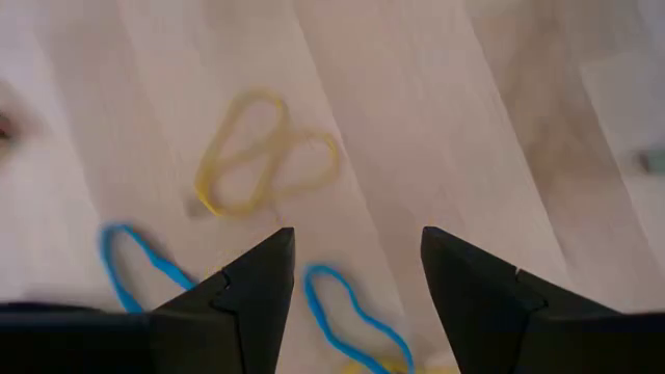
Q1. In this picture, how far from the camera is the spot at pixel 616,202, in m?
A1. around 0.186 metres

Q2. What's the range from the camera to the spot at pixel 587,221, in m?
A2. around 0.186 metres

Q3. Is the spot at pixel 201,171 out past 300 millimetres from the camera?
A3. no

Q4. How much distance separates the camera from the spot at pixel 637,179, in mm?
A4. around 187 millimetres

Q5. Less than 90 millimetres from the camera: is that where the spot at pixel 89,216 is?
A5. no

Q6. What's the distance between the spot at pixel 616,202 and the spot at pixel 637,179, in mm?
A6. around 18 millimetres

